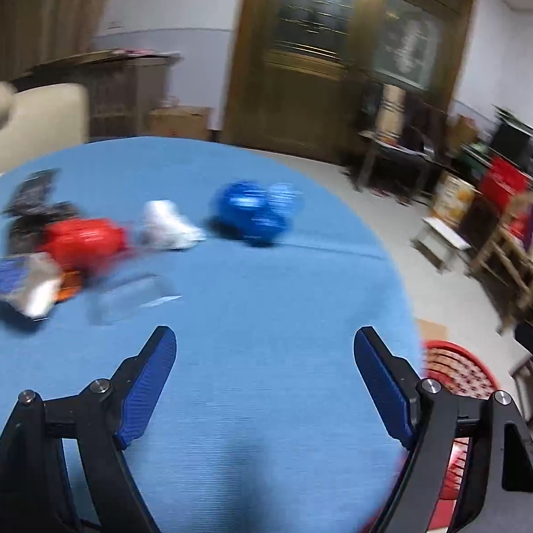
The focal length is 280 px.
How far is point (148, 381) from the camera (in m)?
0.08
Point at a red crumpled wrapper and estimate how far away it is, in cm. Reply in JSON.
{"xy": [84, 244], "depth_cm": 22.8}
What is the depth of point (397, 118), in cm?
210.3
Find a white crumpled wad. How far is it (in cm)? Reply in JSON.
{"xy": [169, 226], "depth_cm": 30.9}
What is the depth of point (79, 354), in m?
0.20
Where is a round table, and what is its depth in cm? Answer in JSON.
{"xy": [264, 309], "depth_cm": 28.4}
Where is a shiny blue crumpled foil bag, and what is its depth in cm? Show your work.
Location: (253, 212)
Edges: (215, 210), (291, 214)
Span in the image = √((291 − 215)² + (214 − 210)²) = 76 px
Real span ≈ 9.9 cm
Depth = focal length × real span ÷ span in the image = 280 × 9.9 ÷ 76 = 36.5 cm
